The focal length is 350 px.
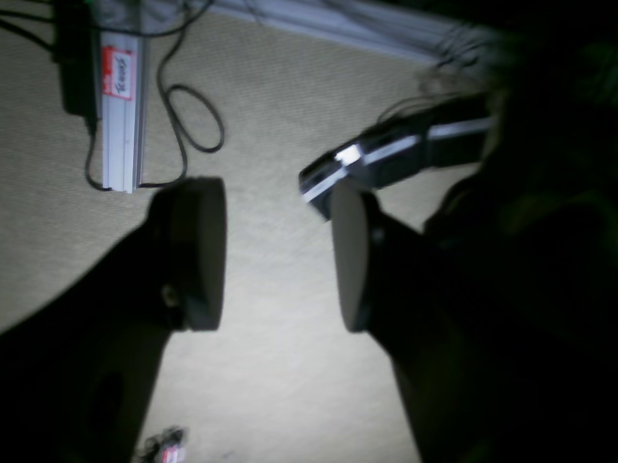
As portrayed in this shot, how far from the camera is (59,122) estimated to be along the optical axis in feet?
2.295

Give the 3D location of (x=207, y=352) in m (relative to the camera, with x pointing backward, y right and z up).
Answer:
(-0.997, -0.292, -0.348)

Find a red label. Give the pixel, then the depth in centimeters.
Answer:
(117,73), 57.8 centimeters

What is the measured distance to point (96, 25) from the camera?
0.541m

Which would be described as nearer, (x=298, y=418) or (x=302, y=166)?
(x=302, y=166)

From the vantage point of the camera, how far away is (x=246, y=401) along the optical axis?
3.600 feet

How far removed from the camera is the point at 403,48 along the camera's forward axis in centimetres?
59.1

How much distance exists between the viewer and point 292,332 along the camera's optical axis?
97.1 cm

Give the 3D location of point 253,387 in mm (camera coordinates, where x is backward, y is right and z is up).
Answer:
(-1070, -172, -476)

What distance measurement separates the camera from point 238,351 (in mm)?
998

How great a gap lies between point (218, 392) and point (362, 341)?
478 mm

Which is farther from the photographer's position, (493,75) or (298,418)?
(298,418)

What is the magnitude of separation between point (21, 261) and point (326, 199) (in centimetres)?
79.0

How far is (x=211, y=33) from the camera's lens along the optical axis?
612mm

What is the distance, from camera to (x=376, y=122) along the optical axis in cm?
70.5

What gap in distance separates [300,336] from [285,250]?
0.929ft

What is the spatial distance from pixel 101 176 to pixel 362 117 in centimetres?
57.9

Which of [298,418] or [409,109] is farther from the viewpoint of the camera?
[298,418]
